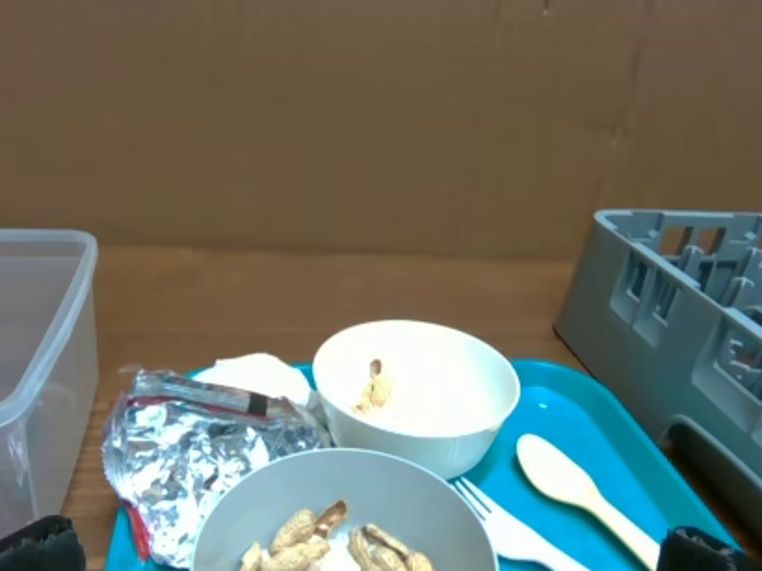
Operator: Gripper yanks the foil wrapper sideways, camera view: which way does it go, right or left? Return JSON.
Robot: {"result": "right"}
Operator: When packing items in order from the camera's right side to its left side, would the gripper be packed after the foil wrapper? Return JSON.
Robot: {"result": "no"}
